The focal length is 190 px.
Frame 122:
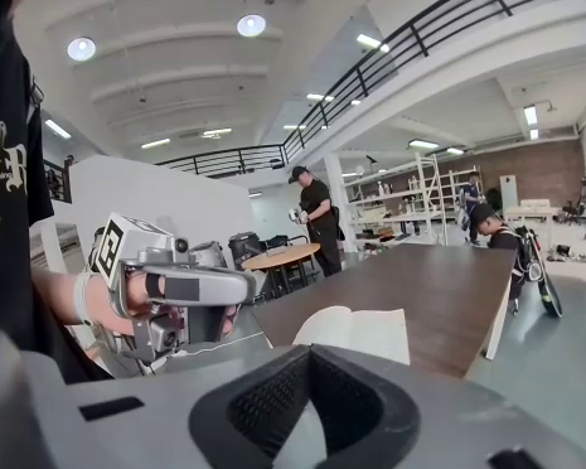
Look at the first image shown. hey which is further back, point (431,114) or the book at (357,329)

Point (431,114).

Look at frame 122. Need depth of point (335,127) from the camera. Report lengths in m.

3.47 m.

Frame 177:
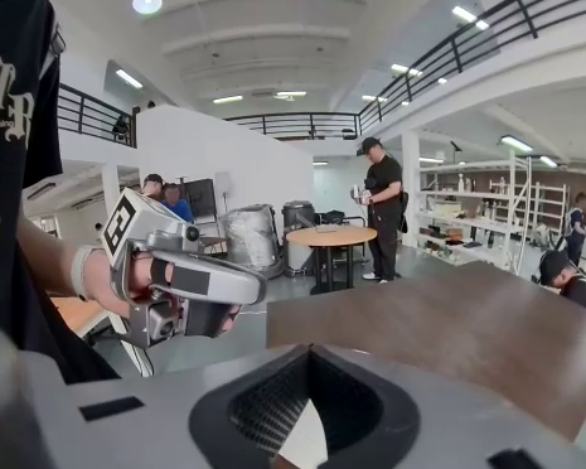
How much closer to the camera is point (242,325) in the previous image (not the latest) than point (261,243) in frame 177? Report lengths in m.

0.39 m.

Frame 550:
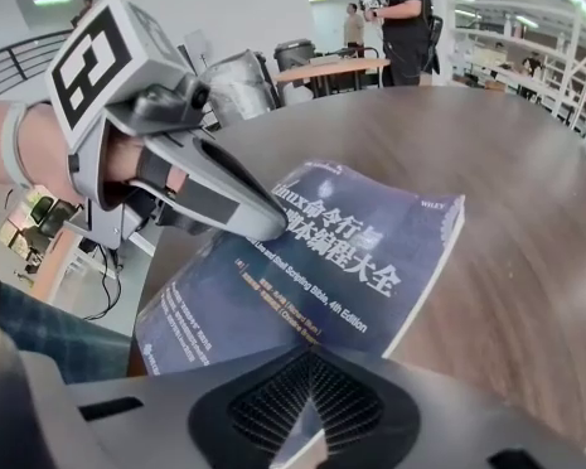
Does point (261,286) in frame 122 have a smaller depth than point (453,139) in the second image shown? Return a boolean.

True

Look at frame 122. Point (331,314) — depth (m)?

0.56 m.

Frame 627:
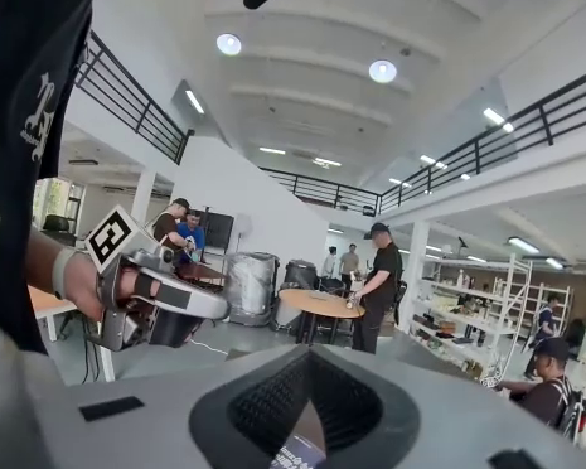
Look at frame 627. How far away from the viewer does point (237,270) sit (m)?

2.63 m.

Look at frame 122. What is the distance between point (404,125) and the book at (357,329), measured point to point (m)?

3.98 m.

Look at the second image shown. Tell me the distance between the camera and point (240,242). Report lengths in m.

2.55 m.

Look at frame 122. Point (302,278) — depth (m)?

2.46 m.

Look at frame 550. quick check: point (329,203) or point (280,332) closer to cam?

Point (280,332).

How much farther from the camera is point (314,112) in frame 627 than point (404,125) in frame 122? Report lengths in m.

2.34 m.

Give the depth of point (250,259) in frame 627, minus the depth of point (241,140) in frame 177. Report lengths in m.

-1.11 m.

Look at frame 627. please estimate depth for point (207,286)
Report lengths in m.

4.00 m.

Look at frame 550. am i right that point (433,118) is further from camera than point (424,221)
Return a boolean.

True

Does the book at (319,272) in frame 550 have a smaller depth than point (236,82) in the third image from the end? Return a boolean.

True

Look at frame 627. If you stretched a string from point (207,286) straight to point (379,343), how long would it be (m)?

3.72 m.

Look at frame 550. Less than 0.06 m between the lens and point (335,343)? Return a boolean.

False

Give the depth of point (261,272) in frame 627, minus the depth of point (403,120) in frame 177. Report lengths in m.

-0.40 m.

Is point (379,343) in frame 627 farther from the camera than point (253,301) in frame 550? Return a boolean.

True

